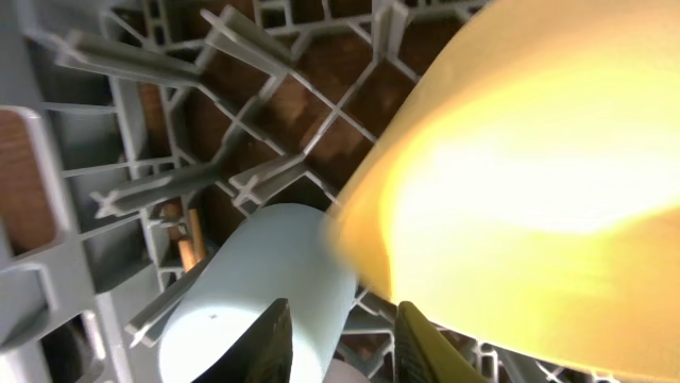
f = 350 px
- Which is the far one, point [223, 43] or point [115, 254]? Tell me briefly.
- It's point [115, 254].
- Does point [601, 199] lie beyond 7 centimeters of the camera?
- yes
- Give an estimate of the distance between point [115, 254] and point [601, 199]. Tell me briefly.
- Close to 25.8 centimeters.
- Q: distance between point [308, 48] and point [223, 43]? Tell me briefly.
- That's roughly 8.4 centimeters.
- How far back from the lens is point [19, 52]? Tell me briefly.
- Its depth is about 14.7 centimeters.
- Point [560, 207] — depth? Tell me briefly.
- About 17.5 centimeters from the camera.
- Point [19, 52] to point [610, 149], how far? Tell me briefly.
- Looks like 26.6 centimeters.
- Which is closest to the camera between point [610, 149] and point [308, 48]? Tell me briefly.
- Point [610, 149] is nearer.
